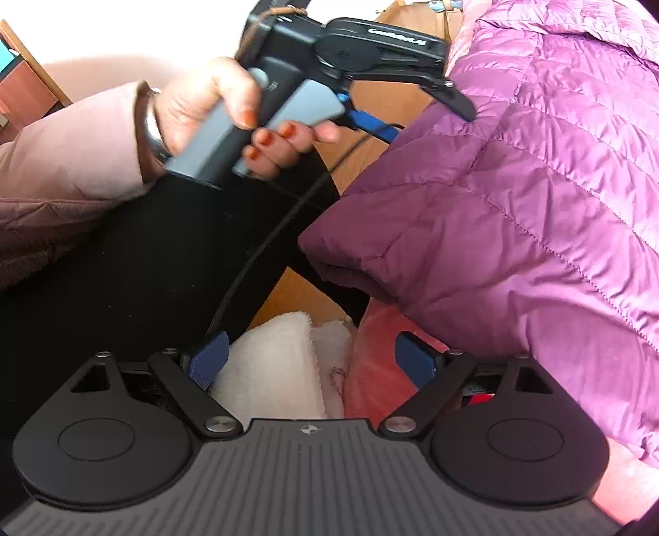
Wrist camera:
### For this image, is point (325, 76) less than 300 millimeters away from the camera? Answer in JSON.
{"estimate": true}

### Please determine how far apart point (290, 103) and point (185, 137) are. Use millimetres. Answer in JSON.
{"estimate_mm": 80}

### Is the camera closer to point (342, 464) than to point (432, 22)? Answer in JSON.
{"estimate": true}

